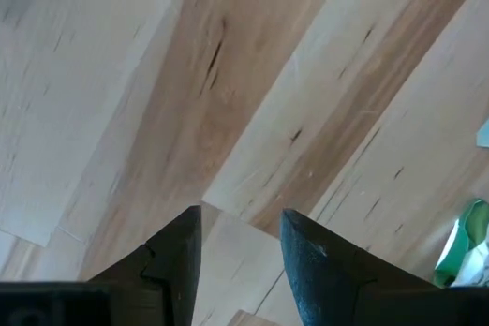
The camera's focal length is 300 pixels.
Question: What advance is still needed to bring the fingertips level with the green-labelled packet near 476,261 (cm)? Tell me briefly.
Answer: I'd say 1.7 centimeters.

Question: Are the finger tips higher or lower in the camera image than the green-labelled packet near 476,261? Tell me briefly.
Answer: In the camera image, the finger tips appear higher than the green-labelled packet near 476,261.

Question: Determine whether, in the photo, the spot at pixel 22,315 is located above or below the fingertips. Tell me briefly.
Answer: The spot at pixel 22,315 appears below the fingertips in the photo.

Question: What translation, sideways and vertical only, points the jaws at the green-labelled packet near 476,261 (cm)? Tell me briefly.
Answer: Adjust 10.6 centimeters right and 2.9 centimeters down.

